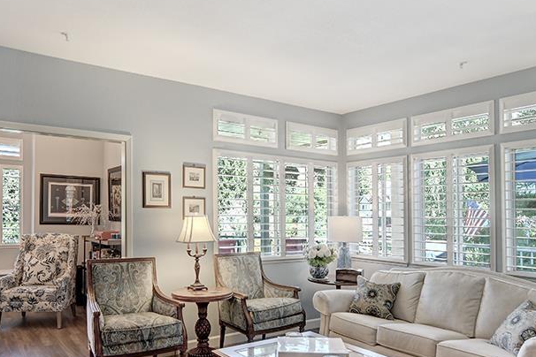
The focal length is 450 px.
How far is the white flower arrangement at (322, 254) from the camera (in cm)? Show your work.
Edges: (304, 254), (337, 254)
Actual span ≈ 38.5 cm
Span in pixels = 337 - 304 = 33 px
Distance from the camera = focal length · actual span / span in pixels = 450 · 38.5 / 33 = 525.0 cm
